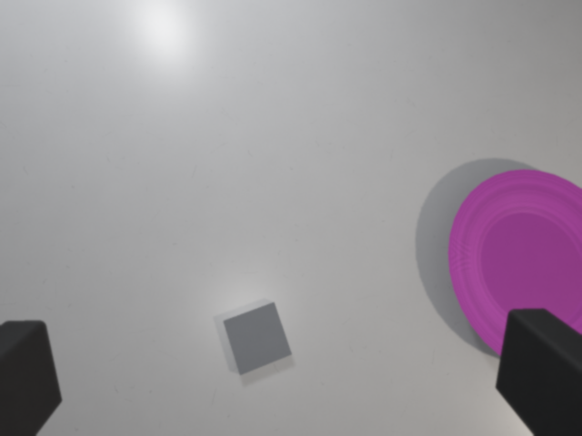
the tile at pixel 256,338 observed depth: 32.9 centimetres
the plate at pixel 517,251 z distance from camera: 38.7 centimetres
the surface at 420,345 observed depth: 35.4 centimetres
estimated depth of the surface at 231,352: 32.8 centimetres
